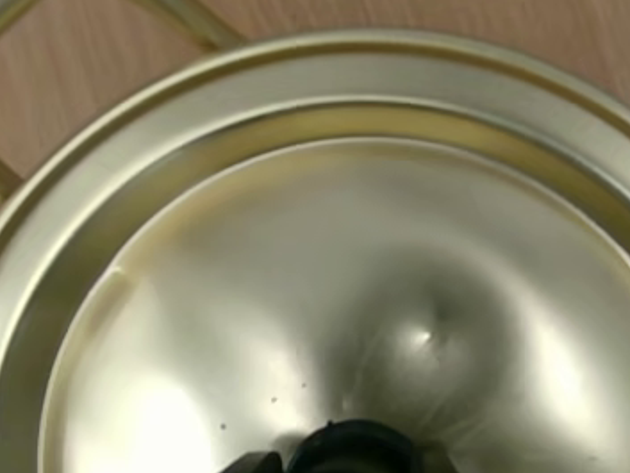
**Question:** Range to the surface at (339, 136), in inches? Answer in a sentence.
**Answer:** The distance between the camera and the surface at (339, 136) comes out to 5.2 inches.

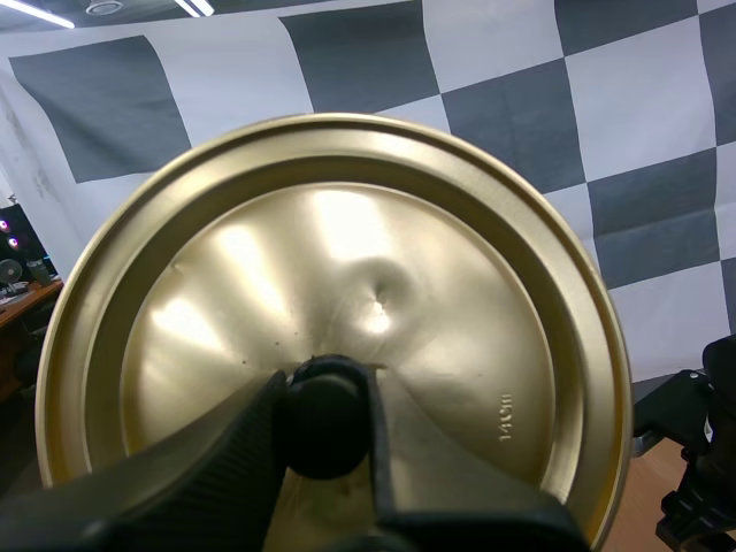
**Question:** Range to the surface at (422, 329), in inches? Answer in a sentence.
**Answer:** The distance between the camera and the surface at (422, 329) comes out to 5.7 inches.

